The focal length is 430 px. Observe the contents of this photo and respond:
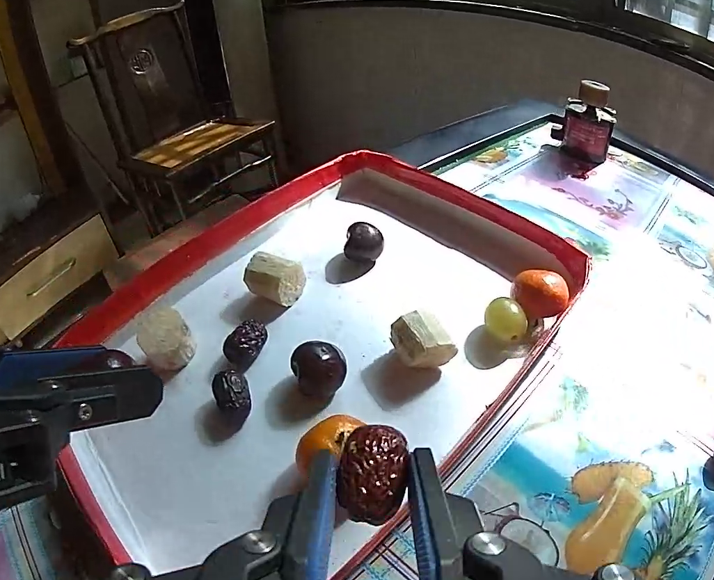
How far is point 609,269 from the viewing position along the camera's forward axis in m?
0.28

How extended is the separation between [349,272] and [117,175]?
1.88 meters

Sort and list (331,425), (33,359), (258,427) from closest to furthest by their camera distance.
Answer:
(33,359) → (331,425) → (258,427)

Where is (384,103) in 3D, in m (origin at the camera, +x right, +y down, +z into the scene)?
(0.099, -0.713, 1.523)

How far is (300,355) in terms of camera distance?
20.4 cm

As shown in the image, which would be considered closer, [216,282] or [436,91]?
[216,282]

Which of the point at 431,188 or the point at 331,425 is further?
the point at 431,188

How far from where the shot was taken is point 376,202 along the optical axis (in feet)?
1.10

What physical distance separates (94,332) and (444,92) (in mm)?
1376

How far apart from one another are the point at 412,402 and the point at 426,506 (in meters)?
0.12

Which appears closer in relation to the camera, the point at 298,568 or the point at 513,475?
the point at 298,568

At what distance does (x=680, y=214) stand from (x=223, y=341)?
1.418ft

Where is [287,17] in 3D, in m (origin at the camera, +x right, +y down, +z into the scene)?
(-0.294, -1.175, 1.540)

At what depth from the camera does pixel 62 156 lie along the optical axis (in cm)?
146.2

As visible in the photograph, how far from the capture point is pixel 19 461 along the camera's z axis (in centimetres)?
6.2

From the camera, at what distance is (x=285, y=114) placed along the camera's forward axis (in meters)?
1.89

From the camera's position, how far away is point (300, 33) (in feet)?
5.09

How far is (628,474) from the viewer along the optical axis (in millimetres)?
165

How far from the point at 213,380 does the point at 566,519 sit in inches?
7.13

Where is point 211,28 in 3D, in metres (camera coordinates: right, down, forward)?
(-0.564, -1.047, 1.388)

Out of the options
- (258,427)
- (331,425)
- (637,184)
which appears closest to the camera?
(331,425)

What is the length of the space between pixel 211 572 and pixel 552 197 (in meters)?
0.38

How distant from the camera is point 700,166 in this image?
85.5 centimetres
